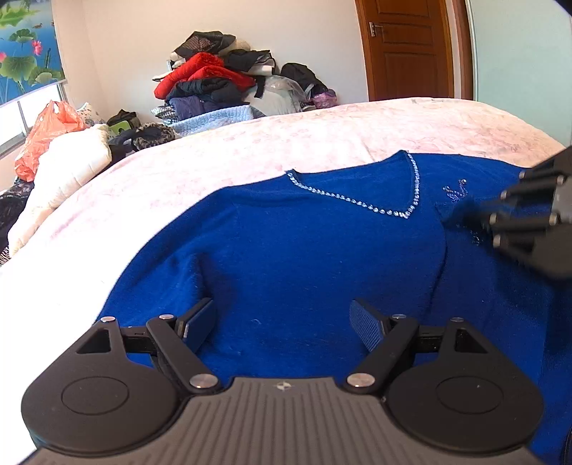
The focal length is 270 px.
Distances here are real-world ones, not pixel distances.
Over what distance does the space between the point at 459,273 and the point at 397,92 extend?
7.685 feet

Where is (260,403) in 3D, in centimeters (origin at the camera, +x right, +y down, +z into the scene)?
(-0.5, 3.8, 5.1)

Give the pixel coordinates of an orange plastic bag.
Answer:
(47, 132)

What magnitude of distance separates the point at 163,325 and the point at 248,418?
5.6cm

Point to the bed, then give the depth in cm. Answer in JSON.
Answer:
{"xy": [358, 132], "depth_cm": 46.1}

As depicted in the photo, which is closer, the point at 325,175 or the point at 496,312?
the point at 496,312

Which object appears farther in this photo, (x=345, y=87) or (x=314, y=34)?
(x=345, y=87)

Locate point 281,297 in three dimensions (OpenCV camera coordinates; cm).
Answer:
(0.0, 4.6, 19.6)

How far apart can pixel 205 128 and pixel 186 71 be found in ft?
3.02

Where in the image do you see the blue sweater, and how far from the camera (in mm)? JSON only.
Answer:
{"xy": [304, 258], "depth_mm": 224}

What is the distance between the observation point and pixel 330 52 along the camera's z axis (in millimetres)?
1799

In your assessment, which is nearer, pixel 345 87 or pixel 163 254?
pixel 163 254

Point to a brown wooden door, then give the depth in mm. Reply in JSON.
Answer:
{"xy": [408, 47], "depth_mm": 1656}

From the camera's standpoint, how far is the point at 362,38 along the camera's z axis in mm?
1696

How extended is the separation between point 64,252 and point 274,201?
0.34 m

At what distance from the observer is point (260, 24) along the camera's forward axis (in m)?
1.68

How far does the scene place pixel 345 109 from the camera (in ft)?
2.02

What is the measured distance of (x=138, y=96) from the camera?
6.824ft

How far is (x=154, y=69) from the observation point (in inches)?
75.25

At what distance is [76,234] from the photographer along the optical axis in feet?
1.17

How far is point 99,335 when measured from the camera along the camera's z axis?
7.6cm
